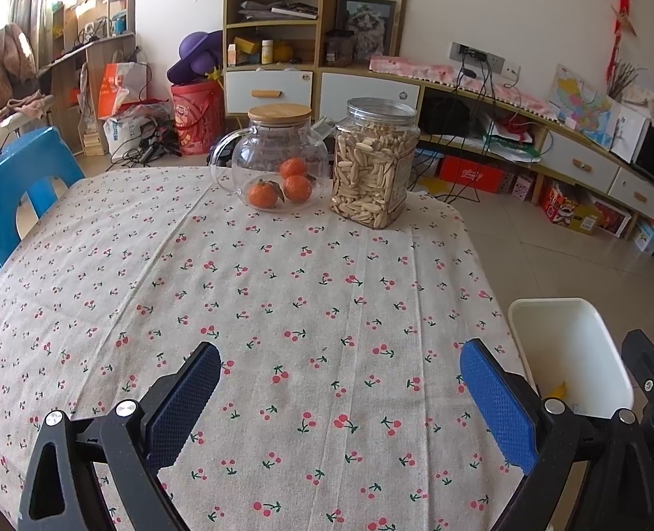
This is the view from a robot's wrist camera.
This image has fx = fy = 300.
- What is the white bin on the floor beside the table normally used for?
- Holding trash
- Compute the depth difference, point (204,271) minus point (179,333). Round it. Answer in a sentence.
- Depth-wise, point (204,271) exceeds point (179,333) by 0.06 m.
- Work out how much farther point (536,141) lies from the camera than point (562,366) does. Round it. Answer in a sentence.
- The extra depth of point (536,141) over point (562,366) is 0.53 m.
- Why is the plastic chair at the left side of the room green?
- It isn't green; it's blue.
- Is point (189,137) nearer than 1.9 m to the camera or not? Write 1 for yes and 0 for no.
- 1
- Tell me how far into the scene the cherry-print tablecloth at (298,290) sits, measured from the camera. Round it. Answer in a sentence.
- In this image, the depth of the cherry-print tablecloth at (298,290) is roughly 0.30 m.
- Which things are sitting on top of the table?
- A glass pitcher with orange fruits inside and a jar of peanuts, on a patterned tablecloth
